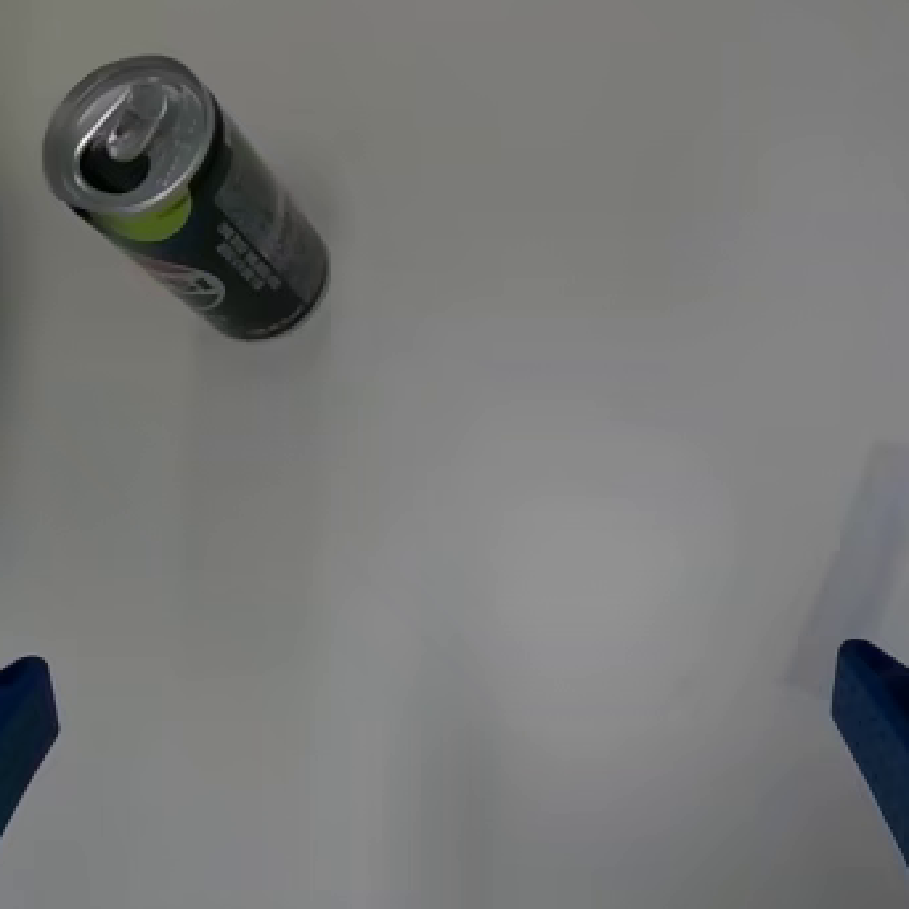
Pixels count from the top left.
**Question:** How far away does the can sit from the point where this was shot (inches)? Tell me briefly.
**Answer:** From where the picture was taken, the can is about 11.5 in away.

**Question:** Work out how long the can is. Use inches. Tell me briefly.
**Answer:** Measured along its longest side, the can is about 4.3 in.

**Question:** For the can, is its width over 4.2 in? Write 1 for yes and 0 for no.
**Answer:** 0

